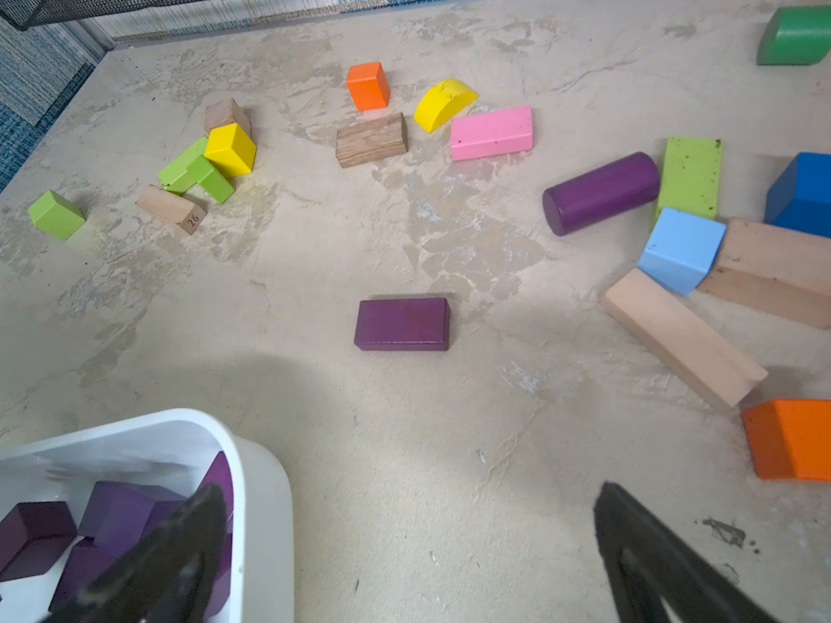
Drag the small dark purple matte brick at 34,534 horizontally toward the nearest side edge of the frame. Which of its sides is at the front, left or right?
Left.
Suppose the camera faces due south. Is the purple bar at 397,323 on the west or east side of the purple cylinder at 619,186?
East.
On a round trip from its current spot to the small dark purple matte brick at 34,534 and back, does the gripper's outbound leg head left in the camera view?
Yes.
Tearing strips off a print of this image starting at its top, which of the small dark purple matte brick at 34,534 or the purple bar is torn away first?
The purple bar.
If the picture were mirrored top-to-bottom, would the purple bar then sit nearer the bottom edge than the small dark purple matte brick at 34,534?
Yes.
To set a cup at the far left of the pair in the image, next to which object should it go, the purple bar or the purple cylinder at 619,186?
The purple bar.
